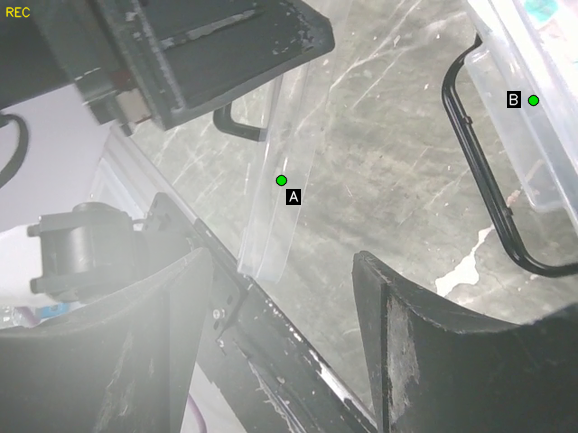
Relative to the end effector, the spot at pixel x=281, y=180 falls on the left.
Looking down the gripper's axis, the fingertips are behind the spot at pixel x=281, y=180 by six inches.
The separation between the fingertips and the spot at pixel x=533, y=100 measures four inches.
